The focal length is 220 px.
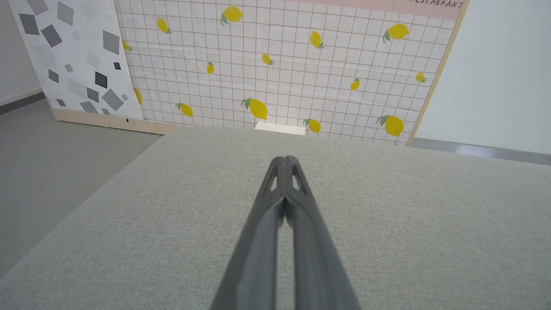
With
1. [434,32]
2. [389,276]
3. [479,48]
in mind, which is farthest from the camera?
[479,48]

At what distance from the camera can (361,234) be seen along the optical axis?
0.790ft

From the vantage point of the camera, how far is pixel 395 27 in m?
0.703

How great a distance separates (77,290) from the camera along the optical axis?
0.607ft

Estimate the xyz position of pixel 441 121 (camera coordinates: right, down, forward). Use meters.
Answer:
(0.810, -0.166, 1.023)

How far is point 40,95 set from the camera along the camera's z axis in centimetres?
129.6

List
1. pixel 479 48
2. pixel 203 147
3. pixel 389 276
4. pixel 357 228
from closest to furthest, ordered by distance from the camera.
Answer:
pixel 389 276 → pixel 357 228 → pixel 203 147 → pixel 479 48

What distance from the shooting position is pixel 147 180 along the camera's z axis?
31.1 cm

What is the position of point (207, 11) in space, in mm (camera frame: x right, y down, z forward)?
(-243, -512, 740)

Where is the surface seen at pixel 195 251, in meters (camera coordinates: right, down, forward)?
(-0.081, 0.097, 0.219)

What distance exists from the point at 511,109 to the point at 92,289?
1521mm

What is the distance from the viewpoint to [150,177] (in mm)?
314

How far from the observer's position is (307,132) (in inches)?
37.32

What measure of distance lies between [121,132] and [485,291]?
1.337 metres

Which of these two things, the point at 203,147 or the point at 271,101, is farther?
the point at 271,101

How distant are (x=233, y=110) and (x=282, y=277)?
831 mm

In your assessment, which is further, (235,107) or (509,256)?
(235,107)

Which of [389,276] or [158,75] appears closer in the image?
[389,276]

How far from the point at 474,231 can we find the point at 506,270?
49 millimetres

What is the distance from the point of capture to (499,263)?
21.6 cm

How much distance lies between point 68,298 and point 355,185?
33.1 cm

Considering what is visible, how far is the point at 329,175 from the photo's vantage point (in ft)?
1.069

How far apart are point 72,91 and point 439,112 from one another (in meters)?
1.760
